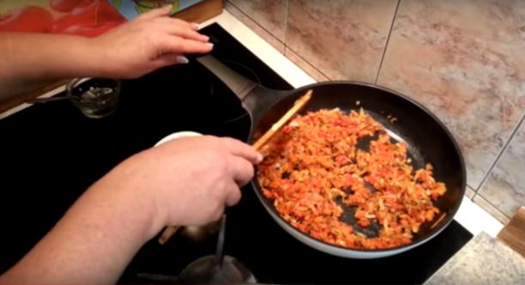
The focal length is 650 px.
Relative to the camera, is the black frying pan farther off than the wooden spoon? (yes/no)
yes
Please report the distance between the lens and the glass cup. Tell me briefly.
Estimated at 971 mm.
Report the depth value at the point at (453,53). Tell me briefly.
About 820 mm from the camera.
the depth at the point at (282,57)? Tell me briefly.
Maybe 1088 mm.
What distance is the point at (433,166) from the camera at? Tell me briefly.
It's roughly 907 mm from the lens.
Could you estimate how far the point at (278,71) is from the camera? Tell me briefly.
1063 mm from the camera.
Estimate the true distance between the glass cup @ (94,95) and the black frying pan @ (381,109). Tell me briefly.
I get 425 mm.
